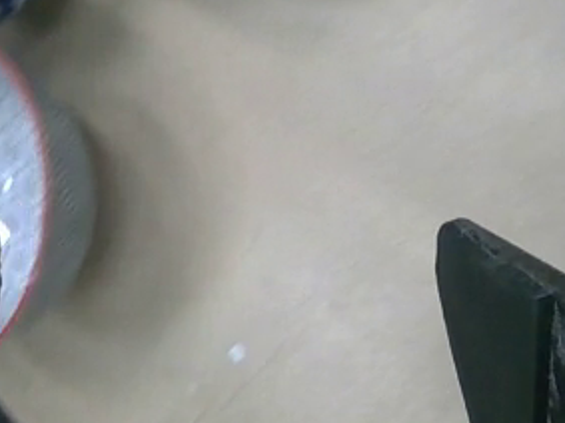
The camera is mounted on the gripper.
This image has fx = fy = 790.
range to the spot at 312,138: 0.260 metres
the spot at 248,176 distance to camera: 0.273 metres
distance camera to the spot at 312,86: 0.260 metres
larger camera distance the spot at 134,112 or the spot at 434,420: The spot at 134,112
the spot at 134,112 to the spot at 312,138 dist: 0.079 metres
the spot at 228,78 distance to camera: 0.277 metres
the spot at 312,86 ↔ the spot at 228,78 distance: 0.034 metres
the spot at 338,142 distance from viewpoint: 0.255 metres
